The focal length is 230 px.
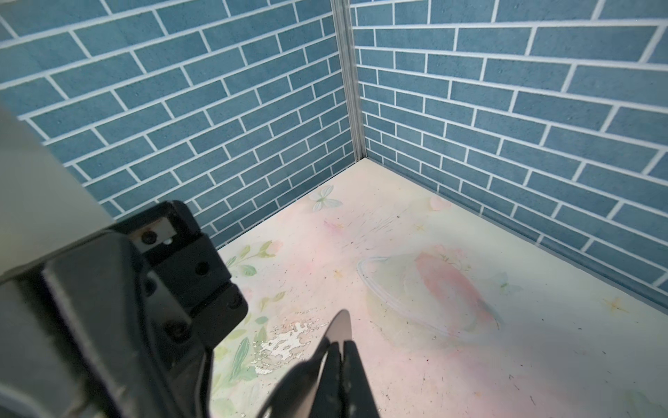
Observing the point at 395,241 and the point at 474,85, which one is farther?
the point at 395,241

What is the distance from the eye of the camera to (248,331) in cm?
46.4

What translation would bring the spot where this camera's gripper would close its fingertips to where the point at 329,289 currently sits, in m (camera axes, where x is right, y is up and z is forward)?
(-0.020, -0.089, 0.398)

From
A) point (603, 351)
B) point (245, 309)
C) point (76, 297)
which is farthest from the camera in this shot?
point (603, 351)

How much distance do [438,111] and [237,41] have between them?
0.46 m

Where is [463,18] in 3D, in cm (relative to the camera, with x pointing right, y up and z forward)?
(21.2, 32.3, 40.4)

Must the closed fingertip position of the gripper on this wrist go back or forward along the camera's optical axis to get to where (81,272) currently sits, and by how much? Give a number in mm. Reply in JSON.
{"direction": "back", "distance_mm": 27}

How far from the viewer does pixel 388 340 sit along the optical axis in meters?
0.41

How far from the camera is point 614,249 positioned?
397 millimetres

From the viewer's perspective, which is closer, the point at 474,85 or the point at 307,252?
the point at 474,85

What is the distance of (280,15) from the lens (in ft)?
1.74

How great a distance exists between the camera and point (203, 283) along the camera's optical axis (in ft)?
0.36

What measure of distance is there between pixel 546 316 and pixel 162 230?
52.6 cm

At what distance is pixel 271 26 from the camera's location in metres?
0.53

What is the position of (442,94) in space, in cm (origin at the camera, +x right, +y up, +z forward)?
(22.0, 24.9, 50.4)

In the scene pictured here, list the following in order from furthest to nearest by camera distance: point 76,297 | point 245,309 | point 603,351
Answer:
point 603,351 > point 245,309 > point 76,297

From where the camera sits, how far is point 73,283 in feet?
0.21

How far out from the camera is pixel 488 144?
1.572ft

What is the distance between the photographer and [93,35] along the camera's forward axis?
389 mm

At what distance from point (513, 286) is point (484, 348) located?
0.13 metres

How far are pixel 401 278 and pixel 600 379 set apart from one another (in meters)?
0.30

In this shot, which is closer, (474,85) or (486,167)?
(474,85)

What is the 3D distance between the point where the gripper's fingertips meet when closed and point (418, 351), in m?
0.35

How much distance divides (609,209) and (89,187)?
0.94m

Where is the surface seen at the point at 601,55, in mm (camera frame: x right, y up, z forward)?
(338, 199, 305)

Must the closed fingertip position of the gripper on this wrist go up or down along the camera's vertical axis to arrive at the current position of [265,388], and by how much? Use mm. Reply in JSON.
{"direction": "down", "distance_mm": 213}

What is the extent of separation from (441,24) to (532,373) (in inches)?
22.18
